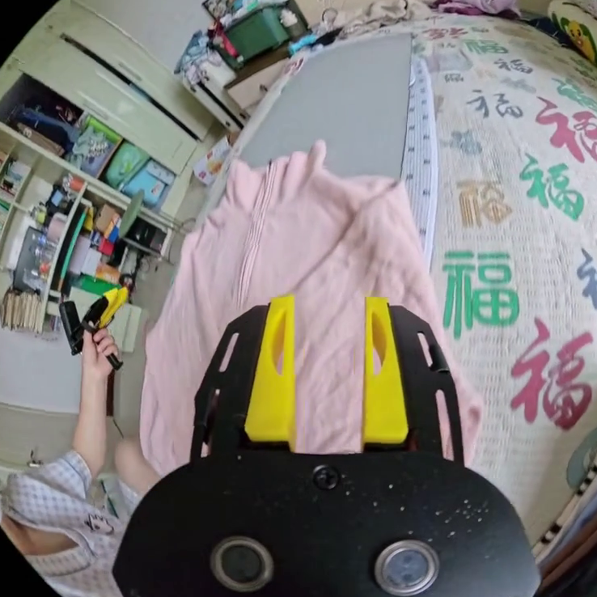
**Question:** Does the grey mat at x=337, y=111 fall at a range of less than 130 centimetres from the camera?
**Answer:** yes

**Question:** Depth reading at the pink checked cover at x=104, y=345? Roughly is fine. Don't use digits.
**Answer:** not found

